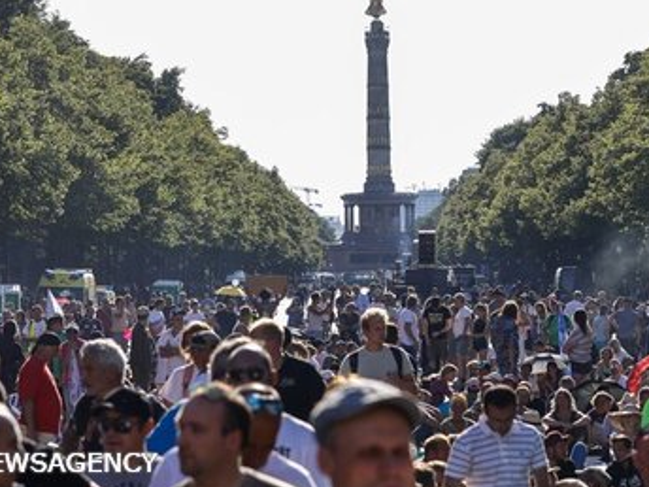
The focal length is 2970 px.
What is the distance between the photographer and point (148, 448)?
1200cm

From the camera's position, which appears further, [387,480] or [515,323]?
[515,323]

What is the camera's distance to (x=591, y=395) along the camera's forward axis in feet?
91.4

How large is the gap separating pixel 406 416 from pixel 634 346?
36.3 metres

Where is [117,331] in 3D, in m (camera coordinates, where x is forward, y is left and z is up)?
(48.85, 3.39, -1.44)

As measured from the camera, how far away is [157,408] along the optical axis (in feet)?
46.7

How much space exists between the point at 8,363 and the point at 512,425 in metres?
19.9

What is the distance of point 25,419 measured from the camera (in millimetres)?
18397

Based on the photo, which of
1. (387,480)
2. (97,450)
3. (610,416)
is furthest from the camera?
(610,416)

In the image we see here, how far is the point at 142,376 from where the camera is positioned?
3266cm

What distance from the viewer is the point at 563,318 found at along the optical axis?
4167cm

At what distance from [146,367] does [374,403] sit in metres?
26.1

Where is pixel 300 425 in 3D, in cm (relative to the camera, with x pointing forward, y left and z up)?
(1146, 9, -70)

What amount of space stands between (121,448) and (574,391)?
16047mm

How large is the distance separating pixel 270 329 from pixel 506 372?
23981 mm

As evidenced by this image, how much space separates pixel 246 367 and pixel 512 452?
3731mm

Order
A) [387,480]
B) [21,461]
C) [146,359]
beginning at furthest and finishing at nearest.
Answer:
[146,359], [21,461], [387,480]

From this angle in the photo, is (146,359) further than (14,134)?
No

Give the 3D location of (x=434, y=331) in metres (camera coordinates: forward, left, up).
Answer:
(38.05, -1.41, -1.12)

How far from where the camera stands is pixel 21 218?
80.1 metres

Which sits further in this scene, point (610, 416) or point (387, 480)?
point (610, 416)

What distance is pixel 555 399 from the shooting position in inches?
940

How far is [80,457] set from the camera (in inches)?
490
